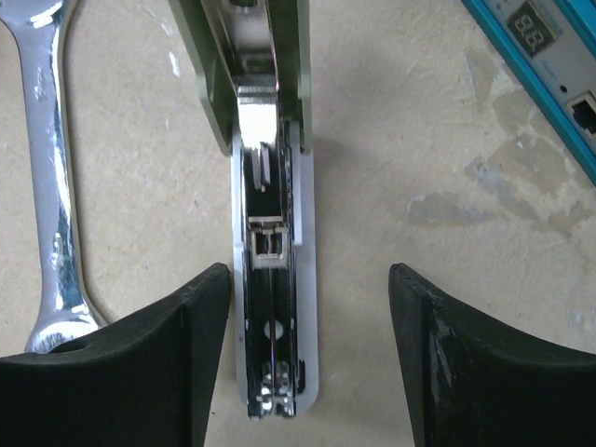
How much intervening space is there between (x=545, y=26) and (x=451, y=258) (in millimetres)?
83

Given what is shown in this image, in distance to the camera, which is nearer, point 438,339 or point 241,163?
point 438,339

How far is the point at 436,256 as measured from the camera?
0.151 metres

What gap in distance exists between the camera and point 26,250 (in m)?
0.158

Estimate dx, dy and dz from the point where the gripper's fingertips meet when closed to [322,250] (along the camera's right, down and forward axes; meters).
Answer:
(0.005, -0.007, 0.004)

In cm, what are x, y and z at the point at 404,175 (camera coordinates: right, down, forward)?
(4.1, -1.8, 15.2)

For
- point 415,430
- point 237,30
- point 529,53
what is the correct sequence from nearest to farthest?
point 237,30
point 415,430
point 529,53

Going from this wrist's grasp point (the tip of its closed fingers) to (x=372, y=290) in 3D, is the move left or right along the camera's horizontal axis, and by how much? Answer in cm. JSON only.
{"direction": "right", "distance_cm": 2.4}

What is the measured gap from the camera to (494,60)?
151 millimetres

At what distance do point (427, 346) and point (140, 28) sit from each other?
0.152 metres

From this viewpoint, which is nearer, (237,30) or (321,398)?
(237,30)

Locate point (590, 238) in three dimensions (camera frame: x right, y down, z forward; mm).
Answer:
(112, 6, 149)

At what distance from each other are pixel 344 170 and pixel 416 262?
0.044m

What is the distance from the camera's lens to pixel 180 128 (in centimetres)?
15.6

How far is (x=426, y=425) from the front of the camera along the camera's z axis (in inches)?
3.95

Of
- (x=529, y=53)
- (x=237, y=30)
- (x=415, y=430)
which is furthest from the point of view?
(x=529, y=53)

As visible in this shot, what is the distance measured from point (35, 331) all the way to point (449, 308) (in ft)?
0.485

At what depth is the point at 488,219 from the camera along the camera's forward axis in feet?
0.494

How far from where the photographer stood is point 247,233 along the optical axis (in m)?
0.125

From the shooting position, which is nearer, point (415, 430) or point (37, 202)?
point (415, 430)

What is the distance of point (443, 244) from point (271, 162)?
77 millimetres

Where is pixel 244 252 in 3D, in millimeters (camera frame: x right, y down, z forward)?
(-17, 9, 128)

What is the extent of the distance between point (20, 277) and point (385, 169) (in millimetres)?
145

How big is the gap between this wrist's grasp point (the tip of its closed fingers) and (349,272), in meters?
0.016

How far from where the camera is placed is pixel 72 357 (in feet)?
0.214

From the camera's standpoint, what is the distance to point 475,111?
0.151 metres

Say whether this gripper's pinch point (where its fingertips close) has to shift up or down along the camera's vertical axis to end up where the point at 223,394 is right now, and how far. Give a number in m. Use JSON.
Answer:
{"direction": "down", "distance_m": 0.047}
